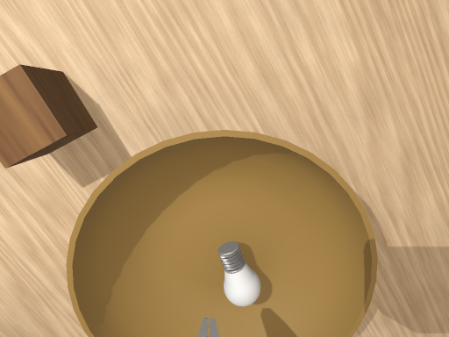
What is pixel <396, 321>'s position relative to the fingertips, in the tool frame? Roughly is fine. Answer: Right 5 in, down 2 in, forward 2 in.
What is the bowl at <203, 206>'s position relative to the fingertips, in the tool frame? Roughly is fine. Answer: Left 0 in, up 1 in, forward 2 in.
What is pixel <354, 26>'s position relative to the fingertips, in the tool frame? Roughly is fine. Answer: Right 3 in, up 5 in, forward 2 in.
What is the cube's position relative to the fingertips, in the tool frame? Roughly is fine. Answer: Left 3 in, up 4 in, forward 1 in.
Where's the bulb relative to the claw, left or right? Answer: Right.
